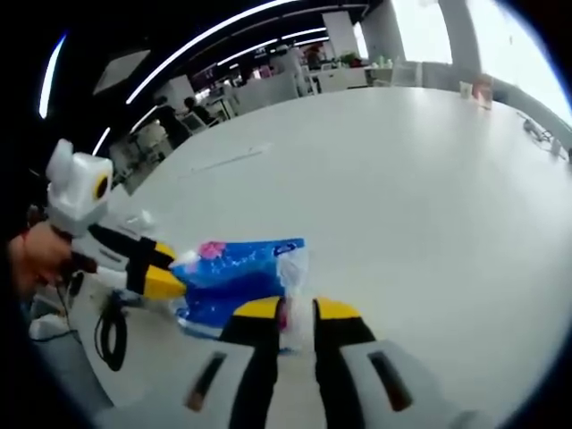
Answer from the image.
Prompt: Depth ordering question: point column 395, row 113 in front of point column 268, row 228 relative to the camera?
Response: no

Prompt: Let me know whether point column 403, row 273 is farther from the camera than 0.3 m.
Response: no

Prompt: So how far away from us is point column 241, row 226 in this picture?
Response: 0.234 m

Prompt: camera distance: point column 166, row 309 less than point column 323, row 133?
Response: yes

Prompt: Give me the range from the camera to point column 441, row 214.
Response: 0.157 m

